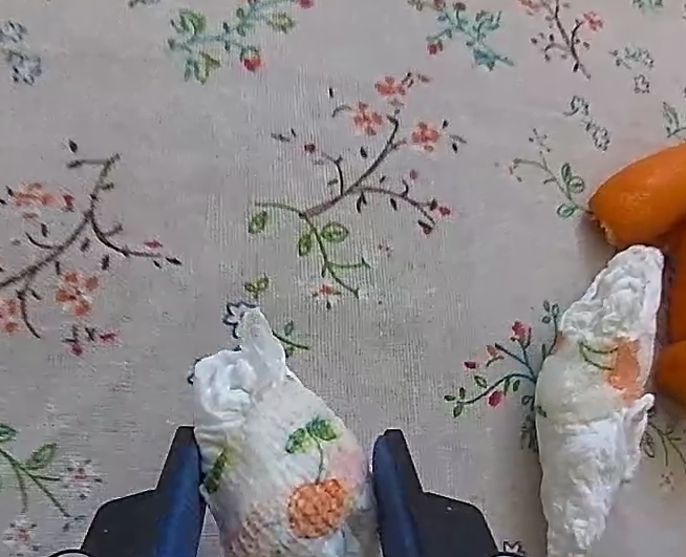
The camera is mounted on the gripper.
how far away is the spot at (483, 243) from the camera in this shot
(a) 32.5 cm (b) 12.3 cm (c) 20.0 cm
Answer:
(c) 20.0 cm
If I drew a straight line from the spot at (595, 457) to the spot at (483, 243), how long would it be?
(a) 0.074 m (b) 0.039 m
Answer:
(a) 0.074 m
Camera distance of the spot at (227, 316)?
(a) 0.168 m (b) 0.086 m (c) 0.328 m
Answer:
(a) 0.168 m
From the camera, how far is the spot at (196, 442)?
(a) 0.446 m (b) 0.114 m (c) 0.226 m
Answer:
(b) 0.114 m
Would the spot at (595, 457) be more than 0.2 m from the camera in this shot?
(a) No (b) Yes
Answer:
(a) No
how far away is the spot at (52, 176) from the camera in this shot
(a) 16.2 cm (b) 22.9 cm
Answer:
(a) 16.2 cm
